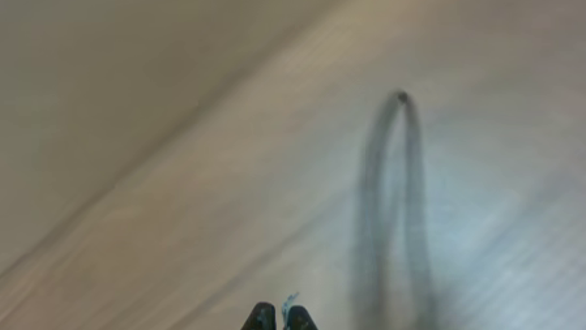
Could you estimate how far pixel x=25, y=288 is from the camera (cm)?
The camera is 44.6 centimetres from pixel x=25, y=288.
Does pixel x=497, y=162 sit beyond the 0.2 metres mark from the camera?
Yes
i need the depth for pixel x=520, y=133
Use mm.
Pixel x=520, y=133 sits about 354 millimetres away.
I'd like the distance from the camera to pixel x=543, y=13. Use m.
About 0.377 metres.
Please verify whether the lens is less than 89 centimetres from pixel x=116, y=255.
Yes
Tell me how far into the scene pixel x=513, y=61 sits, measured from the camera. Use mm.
Maybe 372 millimetres.
